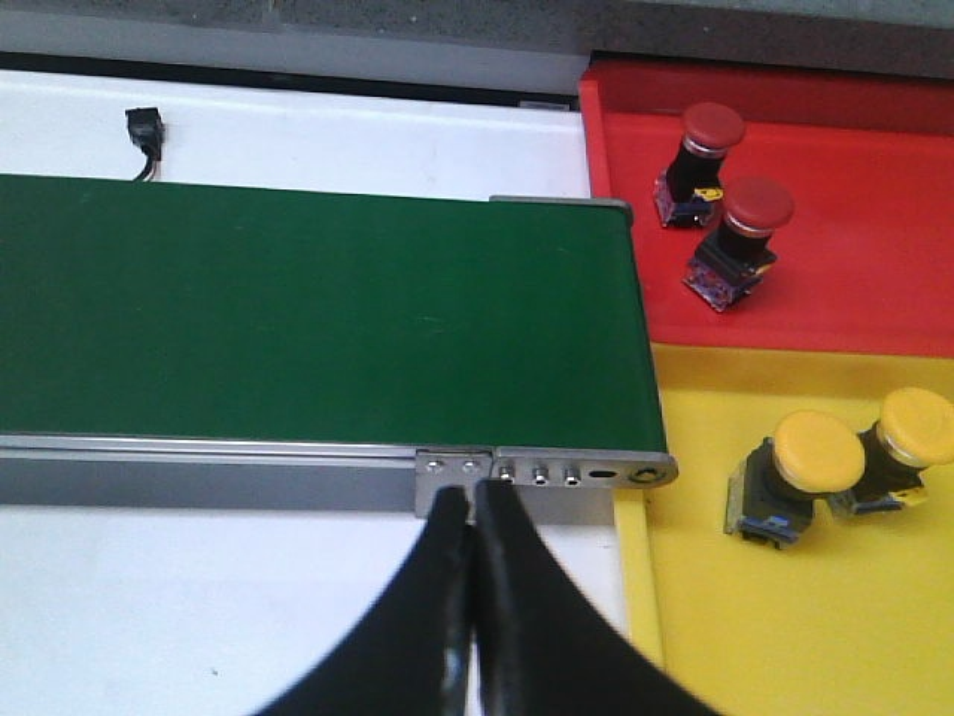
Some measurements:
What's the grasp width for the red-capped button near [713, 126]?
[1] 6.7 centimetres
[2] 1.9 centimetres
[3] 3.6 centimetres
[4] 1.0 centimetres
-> 3
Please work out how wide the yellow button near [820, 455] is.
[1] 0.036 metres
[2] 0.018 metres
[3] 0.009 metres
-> 1
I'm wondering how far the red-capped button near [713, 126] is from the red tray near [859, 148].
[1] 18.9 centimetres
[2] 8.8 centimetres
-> 1
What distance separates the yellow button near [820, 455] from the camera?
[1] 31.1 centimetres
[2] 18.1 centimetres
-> 1
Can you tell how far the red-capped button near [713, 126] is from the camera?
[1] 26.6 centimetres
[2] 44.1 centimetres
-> 2
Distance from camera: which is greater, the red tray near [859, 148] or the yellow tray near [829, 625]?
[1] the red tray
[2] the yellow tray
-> 1
